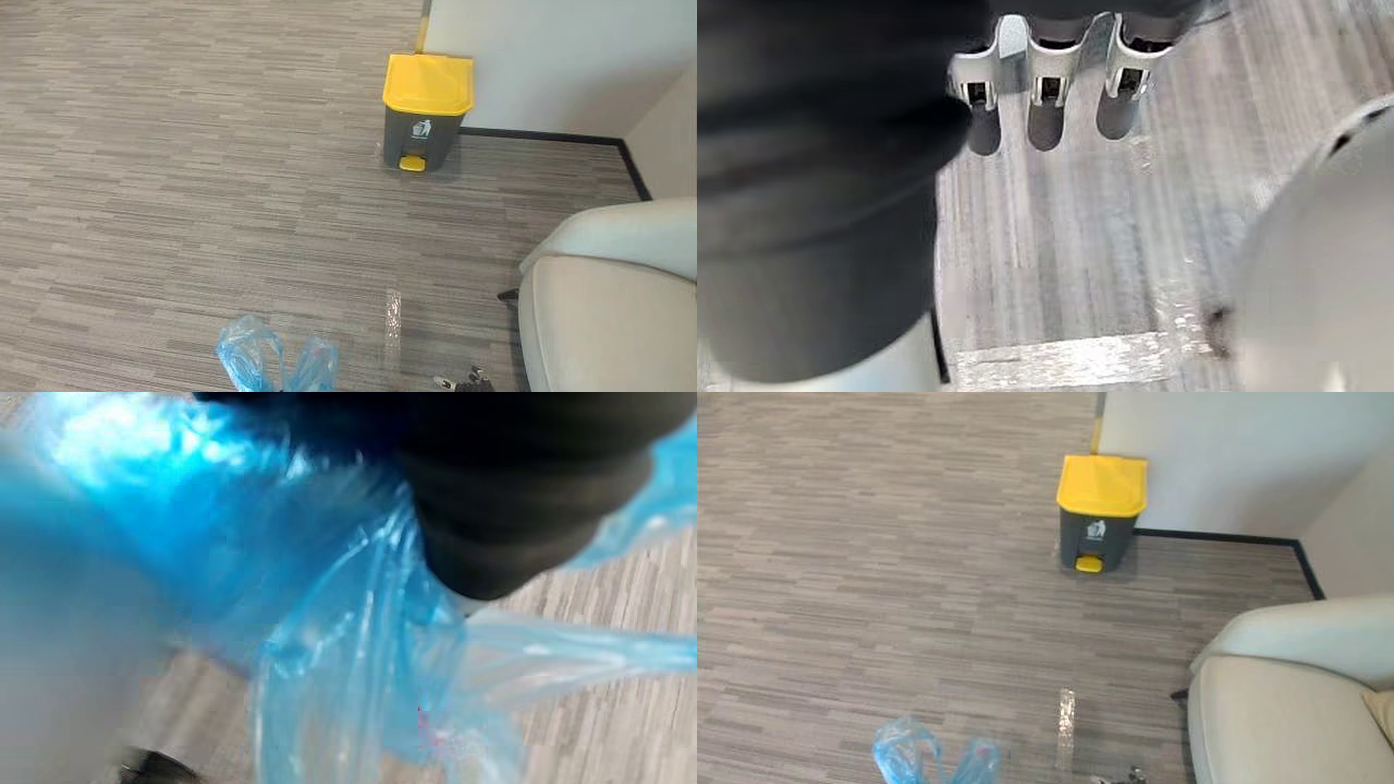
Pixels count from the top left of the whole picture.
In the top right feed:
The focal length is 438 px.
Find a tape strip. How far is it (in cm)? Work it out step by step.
Pixel: (1066, 358)
Edges: (1063, 342), (1066, 386)
Apparent size = sqrt((1066 - 1063)^2 + (386 - 342)^2) = 44 px
Real size: about 5.7 cm
Distance from the camera = focal length * real size / apparent size = 438 * 5.7 / 44 = 56.7 cm
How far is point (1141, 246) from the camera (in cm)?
58.2
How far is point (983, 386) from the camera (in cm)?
63.3
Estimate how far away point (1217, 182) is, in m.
0.56
